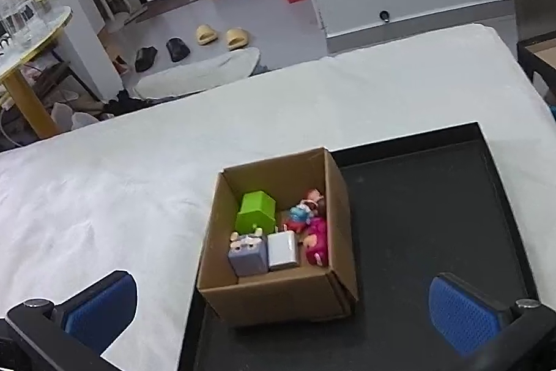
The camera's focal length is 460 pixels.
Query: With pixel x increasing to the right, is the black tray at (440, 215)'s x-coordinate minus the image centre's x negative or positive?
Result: positive
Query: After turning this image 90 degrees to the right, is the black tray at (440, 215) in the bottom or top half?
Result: bottom
